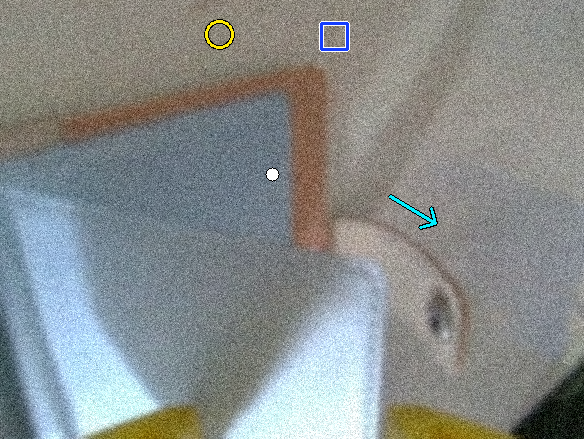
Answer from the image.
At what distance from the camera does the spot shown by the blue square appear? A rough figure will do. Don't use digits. Five inches.
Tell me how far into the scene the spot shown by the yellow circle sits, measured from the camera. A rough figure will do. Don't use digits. Five inches.
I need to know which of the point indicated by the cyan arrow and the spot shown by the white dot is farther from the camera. The point indicated by the cyan arrow.
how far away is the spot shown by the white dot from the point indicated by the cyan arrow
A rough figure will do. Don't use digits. Three inches.
